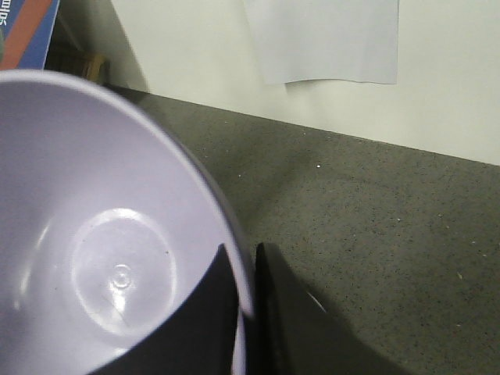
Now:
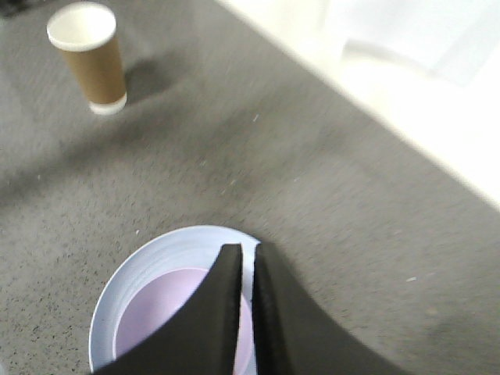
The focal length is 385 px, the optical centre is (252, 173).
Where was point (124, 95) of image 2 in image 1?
hidden
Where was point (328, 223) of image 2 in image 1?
[331, 235]
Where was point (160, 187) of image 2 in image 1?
hidden
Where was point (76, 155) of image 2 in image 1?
hidden
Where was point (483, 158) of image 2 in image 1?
[443, 128]
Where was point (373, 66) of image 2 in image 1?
[319, 94]
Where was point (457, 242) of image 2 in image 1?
[453, 208]
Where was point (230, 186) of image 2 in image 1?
hidden
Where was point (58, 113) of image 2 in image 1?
hidden
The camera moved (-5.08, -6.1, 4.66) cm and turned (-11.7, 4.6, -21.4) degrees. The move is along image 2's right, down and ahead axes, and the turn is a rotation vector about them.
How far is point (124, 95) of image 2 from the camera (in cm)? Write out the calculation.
Match in image 1: hidden, so can't triangulate
Estimated depth: about 60.2 cm
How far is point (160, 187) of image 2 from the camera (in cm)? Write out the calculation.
Match in image 1: hidden, so can't triangulate
Estimated depth: about 52.3 cm
